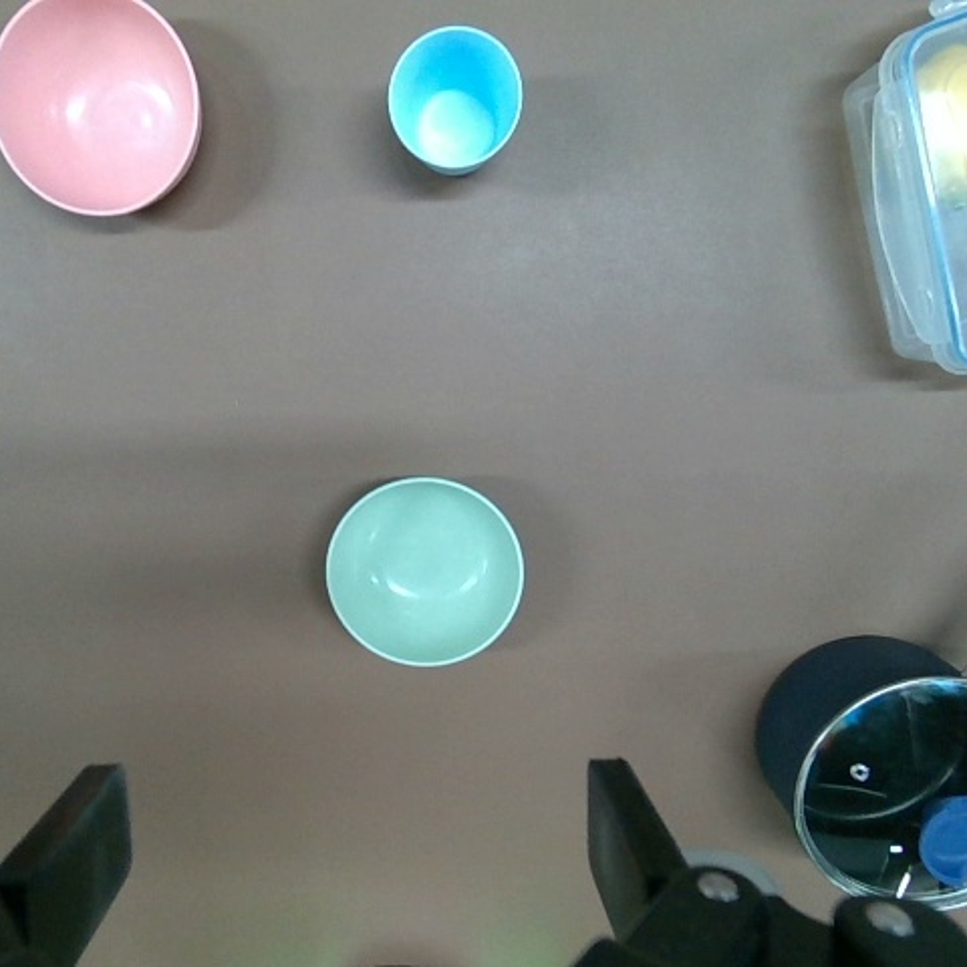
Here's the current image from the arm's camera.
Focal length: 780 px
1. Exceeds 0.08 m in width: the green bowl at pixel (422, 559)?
Yep.
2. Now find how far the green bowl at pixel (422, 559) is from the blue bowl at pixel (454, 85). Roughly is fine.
0.33 m.
